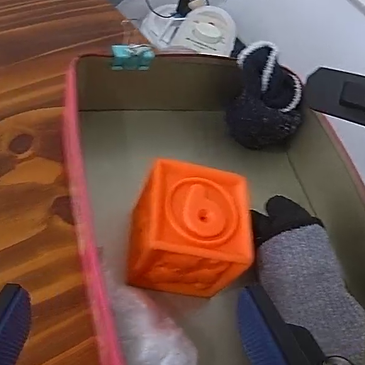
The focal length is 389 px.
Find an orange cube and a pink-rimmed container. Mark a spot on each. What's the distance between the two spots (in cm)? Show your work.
Orange cube: at (193, 228), depth ≈ 18.3 cm
Pink-rimmed container: at (77, 187), depth ≈ 19.2 cm
Offset across the image ≈ 6.0 cm
Depth offset = 19.2 - 18.3 = 0.9 cm
Straight-line distance = sqrt(offset across the image^2 + depth offset^2) = sqrt(6.0^2 + 0.9^2) = 6.1 cm
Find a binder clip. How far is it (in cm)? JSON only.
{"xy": [132, 57], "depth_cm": 24.0}
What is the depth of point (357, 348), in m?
0.157
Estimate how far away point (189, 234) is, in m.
0.183
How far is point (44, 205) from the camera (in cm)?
23.6
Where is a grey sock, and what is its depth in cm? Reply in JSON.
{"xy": [309, 294], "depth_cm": 18.1}
